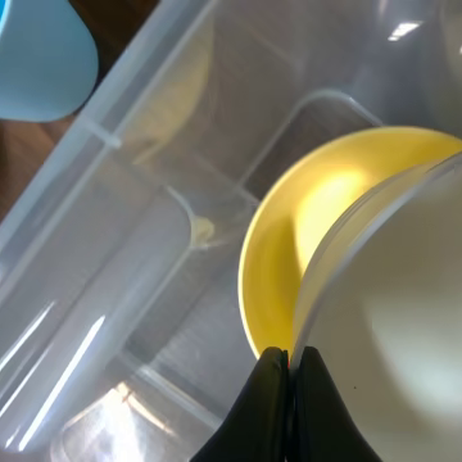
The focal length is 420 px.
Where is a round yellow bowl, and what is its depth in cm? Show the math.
Location: (362, 158)
Edge pixels: (241, 315), (405, 127)
Span in pixels = sqrt((405 - 241)**2 + (315 - 127)**2) = 249 px
Actual span ~ 10.0 cm
Depth = focal length * actual span / span in pixels = 420 * 10.0 / 249 = 16.9 cm
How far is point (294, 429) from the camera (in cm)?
6.4
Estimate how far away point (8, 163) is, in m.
0.212
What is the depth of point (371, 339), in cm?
12.5
